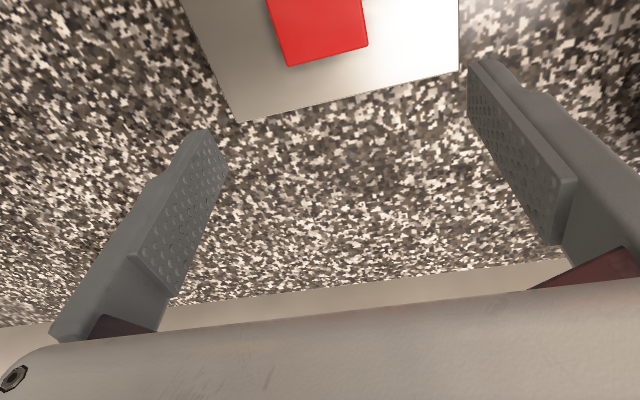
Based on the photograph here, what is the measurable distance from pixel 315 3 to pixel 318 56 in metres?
0.027

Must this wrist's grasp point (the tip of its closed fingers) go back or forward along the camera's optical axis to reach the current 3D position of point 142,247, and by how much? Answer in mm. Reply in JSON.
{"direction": "back", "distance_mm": 46}

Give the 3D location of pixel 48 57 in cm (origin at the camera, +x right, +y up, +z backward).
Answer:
(-19.6, 10.3, -24.8)

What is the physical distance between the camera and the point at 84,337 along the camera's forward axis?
7.9 cm

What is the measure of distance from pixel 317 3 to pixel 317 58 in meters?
0.029

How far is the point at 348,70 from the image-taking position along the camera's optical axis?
22.7 cm

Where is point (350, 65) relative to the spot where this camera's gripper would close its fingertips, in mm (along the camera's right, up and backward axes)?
(14, 56, -82)

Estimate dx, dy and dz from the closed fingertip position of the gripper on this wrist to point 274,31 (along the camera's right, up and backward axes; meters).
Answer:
(-0.034, 0.072, -0.070)

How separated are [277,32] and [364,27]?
4.9cm

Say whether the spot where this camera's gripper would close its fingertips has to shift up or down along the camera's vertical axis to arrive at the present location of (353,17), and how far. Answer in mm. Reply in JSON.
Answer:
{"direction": "up", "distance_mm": 67}

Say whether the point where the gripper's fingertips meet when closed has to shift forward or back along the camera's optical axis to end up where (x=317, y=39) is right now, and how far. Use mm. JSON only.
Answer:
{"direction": "forward", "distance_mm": 52}

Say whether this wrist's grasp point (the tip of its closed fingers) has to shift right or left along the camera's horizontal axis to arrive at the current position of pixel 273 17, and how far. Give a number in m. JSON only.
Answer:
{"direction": "left", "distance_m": 0.031}

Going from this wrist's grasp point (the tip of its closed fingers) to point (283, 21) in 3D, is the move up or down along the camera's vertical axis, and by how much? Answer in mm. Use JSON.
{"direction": "up", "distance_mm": 66}

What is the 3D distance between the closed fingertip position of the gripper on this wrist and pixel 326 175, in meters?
0.164

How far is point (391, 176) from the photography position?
0.304 meters

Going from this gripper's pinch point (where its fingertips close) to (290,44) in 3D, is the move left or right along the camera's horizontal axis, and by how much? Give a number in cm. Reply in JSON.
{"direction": "left", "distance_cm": 2.3}

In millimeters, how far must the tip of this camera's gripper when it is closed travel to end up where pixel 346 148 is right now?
146

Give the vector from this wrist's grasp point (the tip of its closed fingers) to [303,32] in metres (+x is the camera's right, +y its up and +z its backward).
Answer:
(-0.015, 0.062, -0.050)

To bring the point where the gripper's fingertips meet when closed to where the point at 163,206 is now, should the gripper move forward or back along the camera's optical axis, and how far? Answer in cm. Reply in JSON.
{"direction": "back", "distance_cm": 3.3}

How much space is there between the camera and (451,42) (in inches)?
8.38
